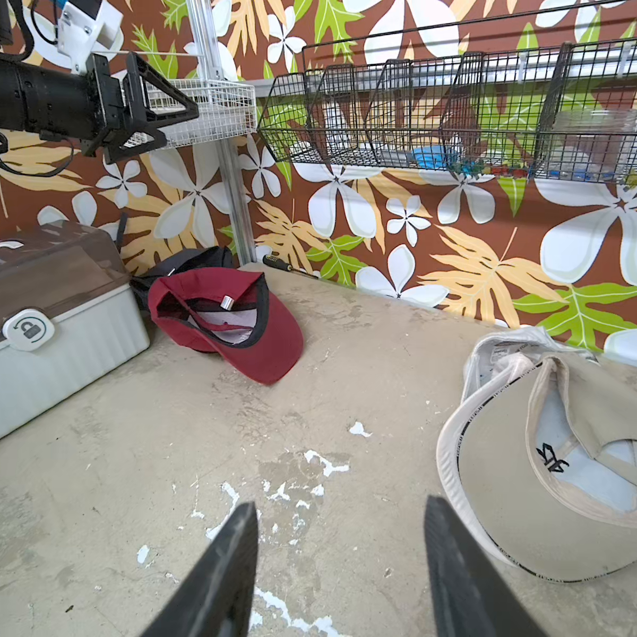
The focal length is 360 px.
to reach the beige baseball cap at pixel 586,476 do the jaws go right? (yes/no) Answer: Yes.
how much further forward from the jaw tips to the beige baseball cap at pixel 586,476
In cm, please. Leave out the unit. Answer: 21.1
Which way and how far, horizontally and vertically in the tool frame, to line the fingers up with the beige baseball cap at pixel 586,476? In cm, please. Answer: 26.3 to the right; 22.4 down
